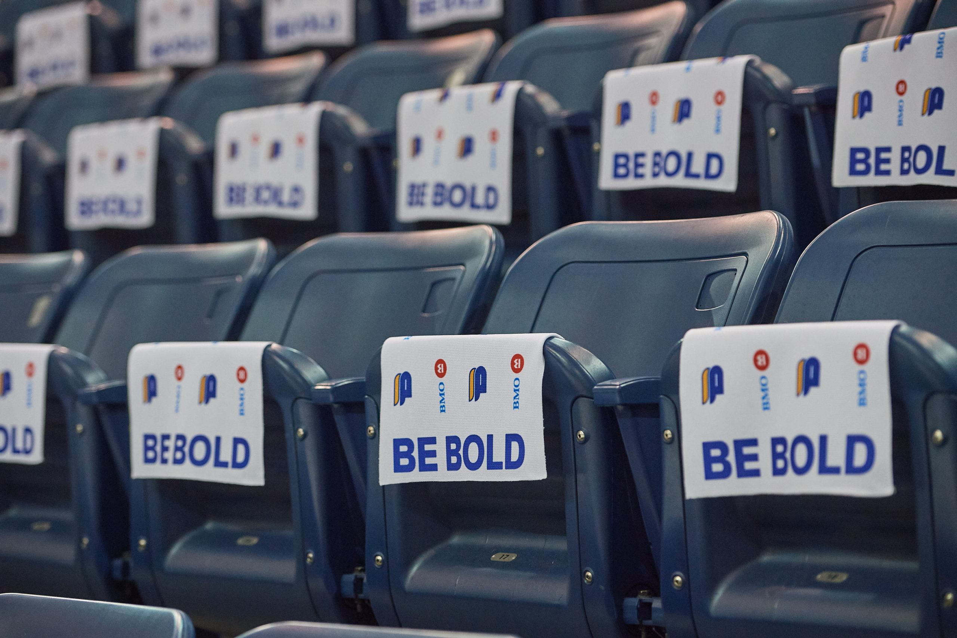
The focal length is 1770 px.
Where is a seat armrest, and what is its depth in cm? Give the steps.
Position in the image: (628, 391)
Edges: (594, 395), (660, 388)
Size in pixels = sqrt((660 - 594)^2 + (395 - 388)^2) = 66 px
True size: about 8.6 cm
Distance = focal length * true size / size in pixels = 1770 * 8.6 / 66 = 230.6 cm
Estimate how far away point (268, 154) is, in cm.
353.0
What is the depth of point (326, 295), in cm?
294.7
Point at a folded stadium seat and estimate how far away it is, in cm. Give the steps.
Position in the image: (270, 92)
Edges: (216, 67), (360, 230)
Size in pixels = sqrt((360 - 216)^2 + (230 - 67)^2) = 217 px
True size: about 50.6 cm
Distance = focal length * true size / size in pixels = 1770 * 50.6 / 217 = 412.7 cm
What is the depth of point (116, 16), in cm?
501.8
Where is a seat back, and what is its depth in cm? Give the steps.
Position in the image: (164, 298)
Edges: (57, 335), (273, 260)
Size in pixels = sqrt((273 - 57)^2 + (335 - 260)^2) = 229 px
True size: about 41.0 cm
Distance = focal length * true size / size in pixels = 1770 * 41.0 / 229 = 316.9 cm
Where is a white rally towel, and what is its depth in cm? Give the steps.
Position in the image: (787, 409)
Edges: (682, 417), (890, 404)
Size in pixels = sqrt((890 - 682)^2 + (417 - 404)^2) = 208 px
True size: about 25.7 cm
Distance = focal length * true size / size in pixels = 1770 * 25.7 / 208 = 218.7 cm
